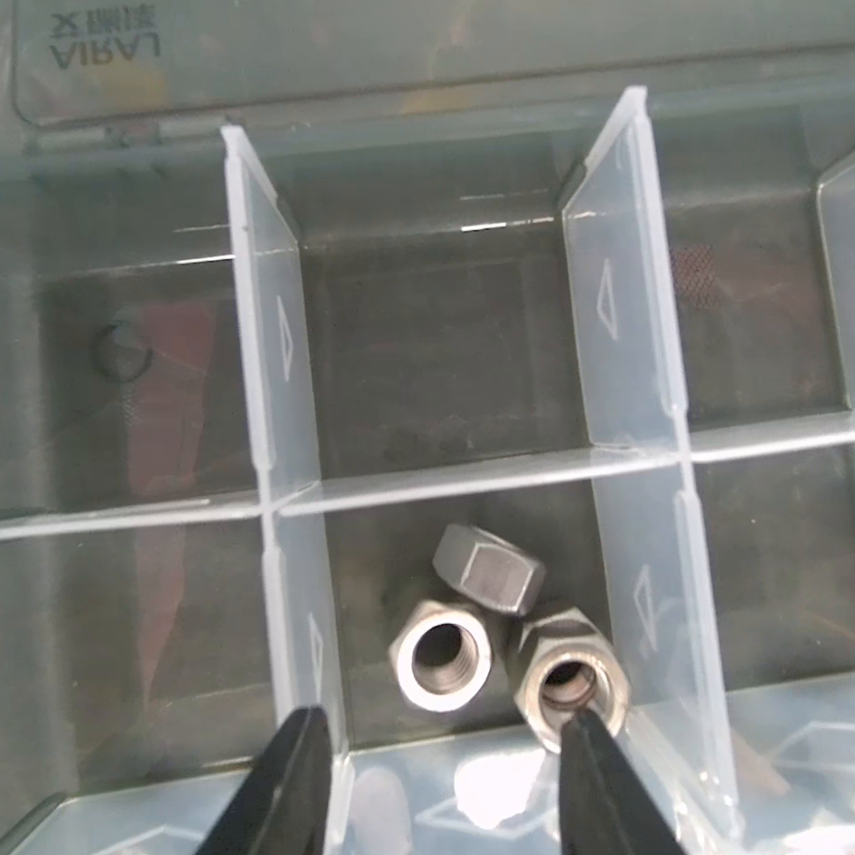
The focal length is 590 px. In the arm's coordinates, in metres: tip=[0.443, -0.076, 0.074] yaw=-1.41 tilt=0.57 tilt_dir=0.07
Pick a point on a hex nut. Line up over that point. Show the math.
Hex nut: pixel (564, 667)
Going straight down, the gripper lands at: (421, 659)
Offset right in the picture ~ 0.033 m
Offset up in the picture ~ -0.001 m
Picture right, in the arm's axes = (cos(yaw), sin(yaw)) = (cos(-1.41), sin(-1.41)) = (0.160, -0.987)
Picture up, in the arm's axes = (-sin(yaw), cos(yaw)) = (0.987, 0.160)
Move = offset right * picture right + offset up * picture up = 0.033 * (0.160, -0.987) + (-0.001) * (0.987, 0.160) = (0.004, -0.033) m
New position = tip + move = (0.443, -0.076) + (0.004, -0.033) = (0.447, -0.109) m
Length of the move = sqrt(0.004**2 + (-0.033)**2) = 0.033 m
Lined up before moving (within 0.02 m)? 0.033 >= 0.02, so no
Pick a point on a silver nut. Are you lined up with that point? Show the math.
Silver nut: pixel (482, 565)
Going straight down, the gripper lands at: (421, 659)
Offset right in the picture ~ 0.015 m
Offset up in the picture ~ 0.021 m
Picture right, in the arm's axes = (cos(yaw), sin(yaw)) = (cos(-1.41), sin(-1.41)) = (0.160, -0.987)
Picture up, in the arm's axes = (-sin(yaw), cos(yaw)) = (0.987, 0.160)
Move = offset right * picture right + offset up * picture up = 0.015 * (0.160, -0.987) + 0.021 * (0.987, 0.160) = (0.023, -0.011) m
New position = tip + move = (0.443, -0.076) + (0.023, -0.011) = (0.466, -0.087) m
Length of the move = sqrt(0.023**2 + (-0.011)**2) = 0.025 m
Lined up (within 0.02 m)? 0.025 >= 0.02, so no
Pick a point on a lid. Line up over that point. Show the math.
Lid: pixel (83, 21)
Going straight down, the gripper lands at: (421, 659)
Offset right in the picture ~ -0.083 m
Offset up in the picture ~ 0.145 m
Picture right, in the arm's axes = (cos(yaw), sin(yaw)) = (cos(-1.41), sin(-1.41)) = (0.160, -0.987)
Picture up, in the arm's axes = (-sin(yaw), cos(yaw)) = (0.987, 0.160)
Move = offset right * picture right + offset up * picture up = -0.083 * (0.160, -0.987) + 0.145 * (0.987, 0.160) = (0.130, 0.105) m
New position = tip + move = (0.443, -0.076) + (0.130, 0.105) = (0.573, 0.029) m
Length of the move = sqrt(0.130**2 + 0.105**2) = 0.167 m
Lined up before moving (within 0.02 m)? 0.167 >= 0.02, so no
